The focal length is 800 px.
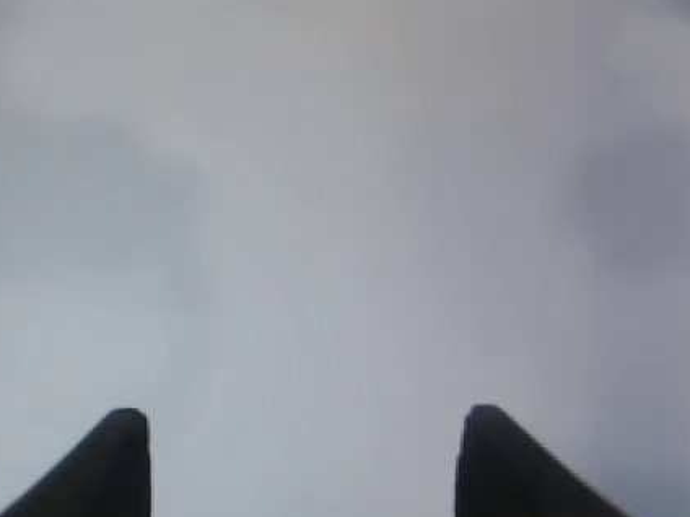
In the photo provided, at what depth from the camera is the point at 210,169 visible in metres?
0.383

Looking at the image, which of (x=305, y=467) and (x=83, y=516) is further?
(x=305, y=467)

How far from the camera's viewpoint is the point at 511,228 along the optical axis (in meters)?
0.391

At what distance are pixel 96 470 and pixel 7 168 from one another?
1.041 ft

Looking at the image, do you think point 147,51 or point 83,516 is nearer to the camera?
point 83,516

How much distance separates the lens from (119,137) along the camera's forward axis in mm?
381

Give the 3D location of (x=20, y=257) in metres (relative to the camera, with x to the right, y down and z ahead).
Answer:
(-0.154, 0.000, 0.372)

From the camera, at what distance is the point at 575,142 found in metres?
0.397

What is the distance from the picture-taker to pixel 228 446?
373mm

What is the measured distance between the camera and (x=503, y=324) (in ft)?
1.269

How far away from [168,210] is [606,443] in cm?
23.3

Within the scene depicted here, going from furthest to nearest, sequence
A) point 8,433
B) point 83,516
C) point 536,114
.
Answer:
point 536,114
point 8,433
point 83,516

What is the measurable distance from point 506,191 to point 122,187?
0.606ft

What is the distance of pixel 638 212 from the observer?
396 mm

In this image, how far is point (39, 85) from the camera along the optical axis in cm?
38.0

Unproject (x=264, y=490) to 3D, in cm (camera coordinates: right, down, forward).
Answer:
(-3.8, 10.8, 37.2)

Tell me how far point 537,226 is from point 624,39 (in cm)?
10.2

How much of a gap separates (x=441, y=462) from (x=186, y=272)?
0.491ft

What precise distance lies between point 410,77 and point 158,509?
238 mm

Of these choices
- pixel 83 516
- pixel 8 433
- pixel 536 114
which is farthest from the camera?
pixel 536 114

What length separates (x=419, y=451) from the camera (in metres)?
0.379

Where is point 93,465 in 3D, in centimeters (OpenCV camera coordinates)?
(-3.1, 2.5, 9.6)
